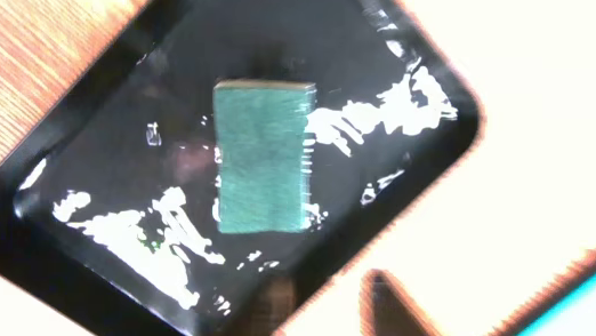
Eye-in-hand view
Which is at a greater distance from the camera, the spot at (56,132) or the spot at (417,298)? The spot at (417,298)
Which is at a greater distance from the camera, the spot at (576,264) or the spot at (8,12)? The spot at (576,264)
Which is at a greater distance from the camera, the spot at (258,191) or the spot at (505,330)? The spot at (505,330)
